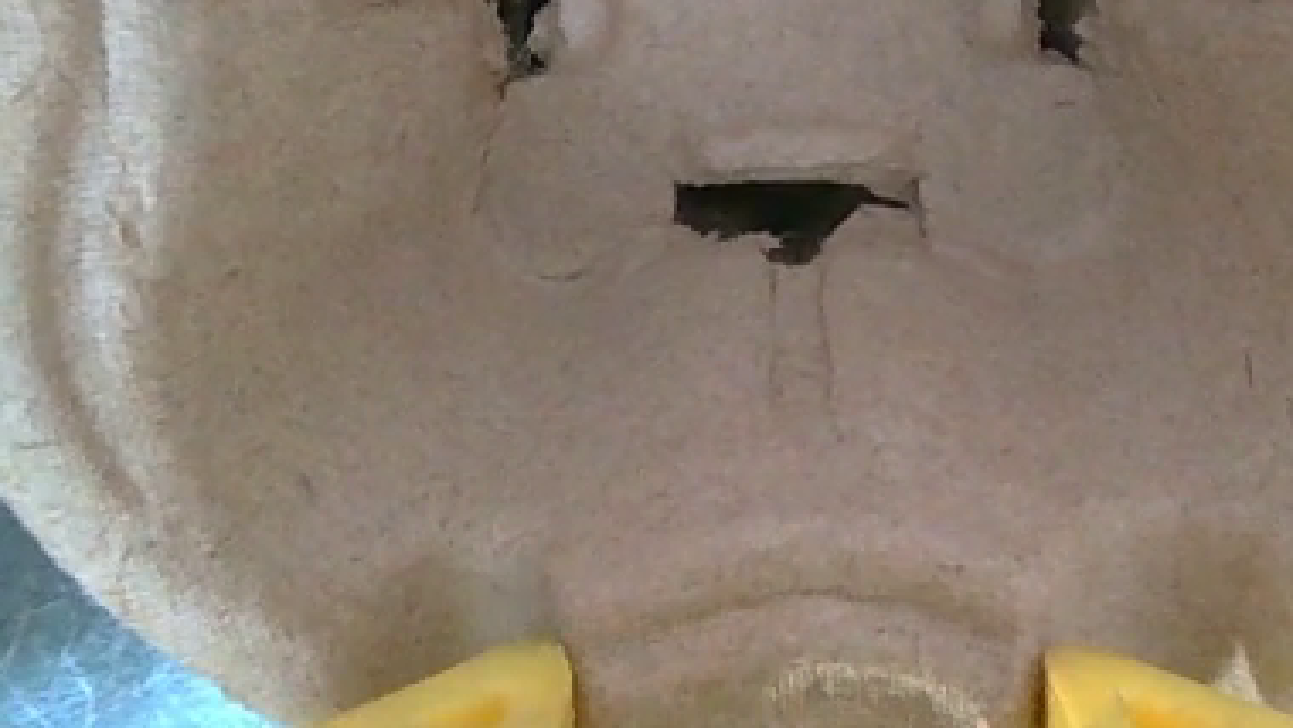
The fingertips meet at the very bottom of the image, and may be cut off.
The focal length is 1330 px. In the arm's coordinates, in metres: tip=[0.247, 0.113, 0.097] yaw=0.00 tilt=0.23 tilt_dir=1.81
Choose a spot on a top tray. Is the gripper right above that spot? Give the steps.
Top tray: at (743, 22)
Going straight down, the gripper lands at: (829, 713)
Gap right in the picture ~ -0.010 m
Gap up in the picture ~ 0.045 m
Picture right, in the arm's axes = (cos(yaw), sin(yaw)) = (cos(0.00), sin(0.00)) = (1.000, 0.000)
Picture up, in the arm's axes = (-sin(yaw), cos(yaw)) = (0.000, 1.000)
Move = gap right * picture right + gap up * picture up = -0.010 * (1.000, 0.000) + 0.045 * (0.000, 1.000) = (-0.010, 0.045) m
Goal = tip + move = (0.247, 0.113) + (-0.010, 0.045) = (0.237, 0.158) m
Length of the move = sqrt((-0.010)**2 + 0.045**2) = 0.046 m
Lined up (within 0.02 m)? 0.046 >= 0.02, so no
